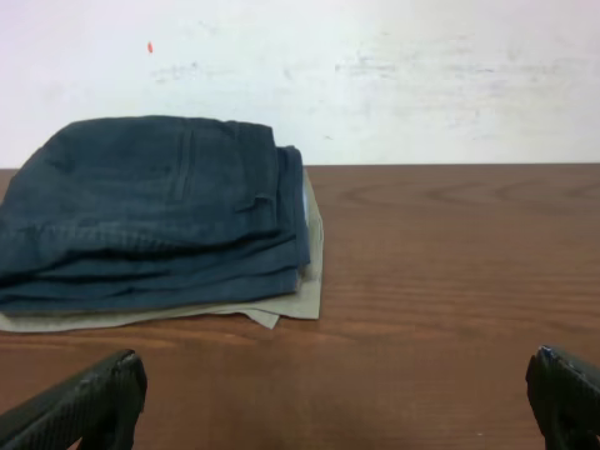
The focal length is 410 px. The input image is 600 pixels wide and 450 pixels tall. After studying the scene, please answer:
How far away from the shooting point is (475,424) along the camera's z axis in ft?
0.825

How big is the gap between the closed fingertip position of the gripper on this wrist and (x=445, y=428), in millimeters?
203

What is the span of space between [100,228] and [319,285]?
177 millimetres

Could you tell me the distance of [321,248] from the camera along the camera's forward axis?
1.345 ft

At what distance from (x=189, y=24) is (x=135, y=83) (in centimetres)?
10.9

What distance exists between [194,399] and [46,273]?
13.7cm

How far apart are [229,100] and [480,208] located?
0.363 meters

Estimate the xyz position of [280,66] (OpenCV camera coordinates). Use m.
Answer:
(-0.024, -0.210, 0.543)

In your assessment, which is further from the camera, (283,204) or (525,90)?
(525,90)

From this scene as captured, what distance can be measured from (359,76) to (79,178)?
0.358 m

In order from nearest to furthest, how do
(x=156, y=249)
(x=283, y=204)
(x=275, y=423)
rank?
(x=275, y=423) < (x=156, y=249) < (x=283, y=204)

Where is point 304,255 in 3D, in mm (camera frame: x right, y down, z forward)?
(5, 26, 344)

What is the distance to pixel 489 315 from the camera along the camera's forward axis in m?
0.333

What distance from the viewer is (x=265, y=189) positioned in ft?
1.246

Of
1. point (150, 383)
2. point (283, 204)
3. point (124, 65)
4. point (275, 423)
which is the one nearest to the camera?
point (275, 423)

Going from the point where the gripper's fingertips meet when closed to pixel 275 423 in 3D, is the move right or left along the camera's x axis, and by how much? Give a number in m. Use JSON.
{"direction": "left", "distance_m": 0.023}

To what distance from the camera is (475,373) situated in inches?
11.21

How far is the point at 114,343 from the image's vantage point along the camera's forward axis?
32.9 cm

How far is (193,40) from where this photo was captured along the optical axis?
1.749 feet

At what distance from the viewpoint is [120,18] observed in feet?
1.724

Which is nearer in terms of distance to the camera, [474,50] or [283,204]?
[283,204]

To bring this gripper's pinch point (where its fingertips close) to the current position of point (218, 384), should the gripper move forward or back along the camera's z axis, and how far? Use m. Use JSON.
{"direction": "forward", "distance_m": 0.196}

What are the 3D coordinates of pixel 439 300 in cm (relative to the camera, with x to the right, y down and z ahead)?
(12.5, 6.7, 35.2)

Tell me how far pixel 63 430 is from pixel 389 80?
55.2 cm

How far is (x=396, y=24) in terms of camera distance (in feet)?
1.676

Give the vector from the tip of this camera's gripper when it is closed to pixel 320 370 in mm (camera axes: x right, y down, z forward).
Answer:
(8, 72, 200)

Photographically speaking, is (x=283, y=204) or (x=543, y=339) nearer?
(x=543, y=339)
